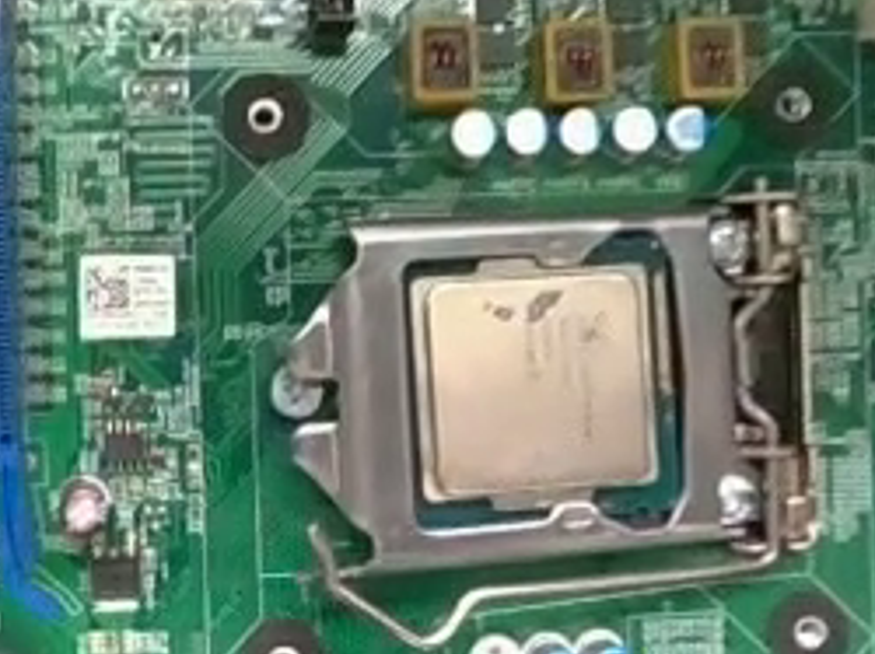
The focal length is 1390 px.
Quick check: width of the cpu near 540,375? Roughly is fine.
=> Approximately 3 centimeters.
